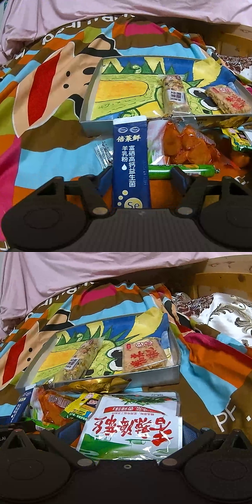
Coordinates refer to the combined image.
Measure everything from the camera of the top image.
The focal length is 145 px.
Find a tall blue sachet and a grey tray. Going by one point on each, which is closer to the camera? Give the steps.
Tall blue sachet: at (131, 160), depth ≈ 15.2 cm
Grey tray: at (95, 84), depth ≈ 29.4 cm
Compare the depths: 15.2 < 29.4
Closer to the camera: tall blue sachet
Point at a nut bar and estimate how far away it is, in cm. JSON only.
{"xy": [176, 96], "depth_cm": 24.1}
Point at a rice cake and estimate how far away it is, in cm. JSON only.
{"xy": [227, 99], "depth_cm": 25.8}
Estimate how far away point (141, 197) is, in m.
0.127
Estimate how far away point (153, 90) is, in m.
0.308
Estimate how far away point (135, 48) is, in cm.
39.6
